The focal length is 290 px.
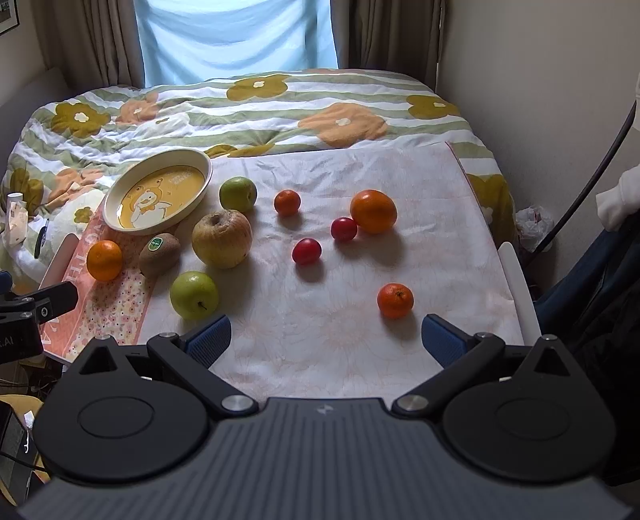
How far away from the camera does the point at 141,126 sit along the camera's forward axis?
100.5 centimetres

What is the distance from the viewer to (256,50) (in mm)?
1373

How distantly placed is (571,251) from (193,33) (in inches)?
77.22

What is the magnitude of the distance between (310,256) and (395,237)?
0.118 meters

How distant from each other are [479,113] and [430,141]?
464 millimetres

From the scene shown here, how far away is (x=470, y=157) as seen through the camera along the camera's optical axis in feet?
2.501

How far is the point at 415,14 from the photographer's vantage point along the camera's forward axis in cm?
112.2

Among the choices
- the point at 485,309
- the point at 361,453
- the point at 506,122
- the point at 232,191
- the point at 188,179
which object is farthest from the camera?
the point at 506,122

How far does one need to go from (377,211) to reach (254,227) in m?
0.165

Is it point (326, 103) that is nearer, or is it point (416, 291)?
point (416, 291)

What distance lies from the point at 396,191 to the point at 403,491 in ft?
1.440

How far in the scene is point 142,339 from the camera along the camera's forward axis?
0.292m

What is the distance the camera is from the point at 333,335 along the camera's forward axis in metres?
0.304

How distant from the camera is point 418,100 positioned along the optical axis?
1.056 metres

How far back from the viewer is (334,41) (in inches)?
52.35

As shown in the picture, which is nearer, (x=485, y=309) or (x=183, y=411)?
(x=183, y=411)

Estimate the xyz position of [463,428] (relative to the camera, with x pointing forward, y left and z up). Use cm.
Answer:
(4.5, -2.7, -3.5)

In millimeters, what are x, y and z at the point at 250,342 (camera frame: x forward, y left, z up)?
(297, 76, -102)

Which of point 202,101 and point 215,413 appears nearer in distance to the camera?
point 215,413

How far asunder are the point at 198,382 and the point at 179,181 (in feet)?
1.548

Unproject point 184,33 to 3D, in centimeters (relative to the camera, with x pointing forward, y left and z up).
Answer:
(121.2, 77.3, 118.9)

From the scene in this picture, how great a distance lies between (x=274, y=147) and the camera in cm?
81.4

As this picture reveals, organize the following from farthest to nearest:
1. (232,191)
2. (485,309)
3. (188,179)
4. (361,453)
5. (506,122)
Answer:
(506,122), (188,179), (232,191), (485,309), (361,453)
